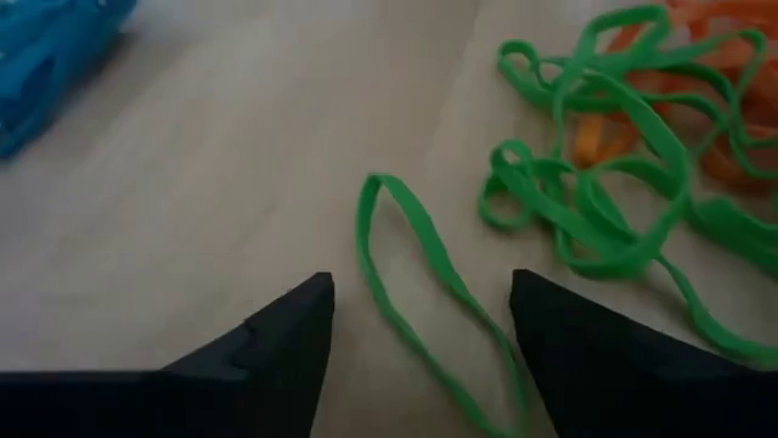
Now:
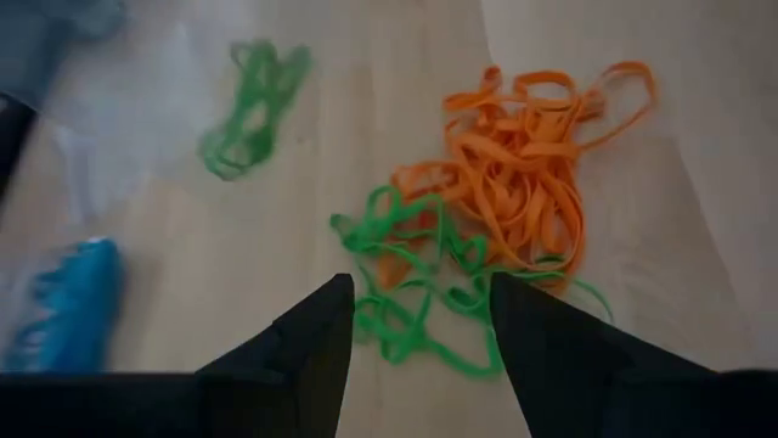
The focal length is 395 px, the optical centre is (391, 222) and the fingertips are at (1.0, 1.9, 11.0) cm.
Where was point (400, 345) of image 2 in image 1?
[605, 259]
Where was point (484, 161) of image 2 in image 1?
out of view
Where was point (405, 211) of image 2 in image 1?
[658, 54]
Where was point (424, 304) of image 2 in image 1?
[669, 216]
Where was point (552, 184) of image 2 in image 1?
out of view
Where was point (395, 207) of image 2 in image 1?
[645, 41]
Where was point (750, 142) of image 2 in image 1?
out of view
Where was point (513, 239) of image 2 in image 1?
out of view
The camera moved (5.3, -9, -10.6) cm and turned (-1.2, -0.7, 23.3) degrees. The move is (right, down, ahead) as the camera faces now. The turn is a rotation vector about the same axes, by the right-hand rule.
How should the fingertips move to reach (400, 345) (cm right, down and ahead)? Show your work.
Same point in image 1: (605, 259)
Lens distortion: small
With the camera's turn undone = (605, 259) rotated by (1.2, 0.7, -23.3) degrees = (607, 162)
Parallax in x = 607 - 400 = 207 px
Pixels from centre = 607 - 391 = 216 px
Depth = (focal length * move right - pixels from centre * move ahead) / parallax = (395 * 5.3 - 216 * (-10.6)) / 207 = (2093.5 - (-2289.6)) / 207 = 4383.1 / 207 = 21.2 cm
Right of the camera = (x - centre x) * depth / focal length = (400 - 391) * 21.2 / 395 = 0.5 cm
Down from the camera = (y - centre y) * depth / focal length = (345 - 222) * 21.2 / 395 = 6.6 cm
From the fingertips = (right, down, depth) - fingertips = (0.5, 6.6, 21.2) - (1.0, 1.9, 11.0) = (-0.5, 4.7, 10.2) cm
Between the fingers? no
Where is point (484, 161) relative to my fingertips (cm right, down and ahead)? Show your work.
Same point in image 1: out of view, so can't triangulate
Depth ~ 21.6 cm
Right of the camera = (x - centre x) * depth / focal length = (484 - 391) * 21.6 / 395 = 5.1 cm
Down from the camera = (y - centre y) * depth / focal length = (161 - 222) * 21.6 / 395 = -3.3 cm
From the fingertips = (right, down, depth) - fingertips = (5.1, -3.3, 21.6) - (1.0, 1.9, 11.0) = (4.1, -5.2, 10.6) cm
Between the fingers? no
